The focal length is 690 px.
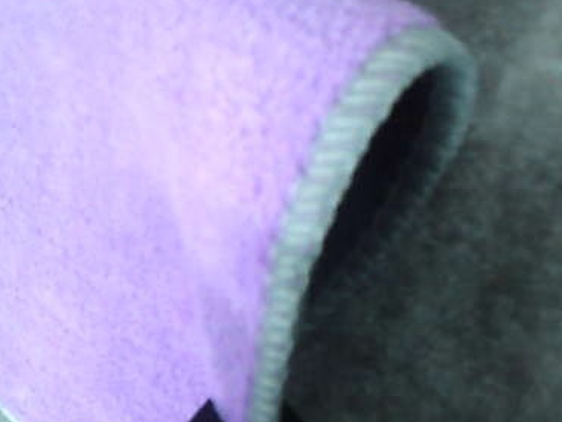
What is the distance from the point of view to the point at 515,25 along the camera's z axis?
9.2 cm

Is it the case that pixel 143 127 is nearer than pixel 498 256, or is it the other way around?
pixel 498 256

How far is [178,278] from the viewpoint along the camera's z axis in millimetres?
125

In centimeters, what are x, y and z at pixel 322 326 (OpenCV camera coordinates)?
(0.7, 1.9, 11.4)

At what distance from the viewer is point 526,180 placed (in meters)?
0.092

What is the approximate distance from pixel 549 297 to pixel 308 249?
0.032 metres

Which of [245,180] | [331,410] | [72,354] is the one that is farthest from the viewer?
[72,354]

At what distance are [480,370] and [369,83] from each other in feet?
0.144

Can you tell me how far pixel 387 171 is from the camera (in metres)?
0.101

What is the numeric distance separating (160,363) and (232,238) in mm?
50

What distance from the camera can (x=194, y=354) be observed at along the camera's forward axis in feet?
0.410

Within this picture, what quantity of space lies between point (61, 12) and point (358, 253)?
72 millimetres

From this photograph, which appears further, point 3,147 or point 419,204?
point 3,147

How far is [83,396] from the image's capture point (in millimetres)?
154

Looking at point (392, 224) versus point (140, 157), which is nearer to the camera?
point (392, 224)

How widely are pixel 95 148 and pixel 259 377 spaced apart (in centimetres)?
6.7

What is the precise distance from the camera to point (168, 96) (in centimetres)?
10.7

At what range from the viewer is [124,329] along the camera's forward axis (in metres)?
0.141

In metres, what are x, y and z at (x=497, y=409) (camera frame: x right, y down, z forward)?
(0.030, 0.027, 0.096)

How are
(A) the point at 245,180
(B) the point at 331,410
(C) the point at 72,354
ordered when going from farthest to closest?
(C) the point at 72,354, (B) the point at 331,410, (A) the point at 245,180

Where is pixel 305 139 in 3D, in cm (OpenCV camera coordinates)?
(0.3, -0.9, 8.3)

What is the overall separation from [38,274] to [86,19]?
66mm

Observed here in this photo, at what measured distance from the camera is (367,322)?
0.355ft
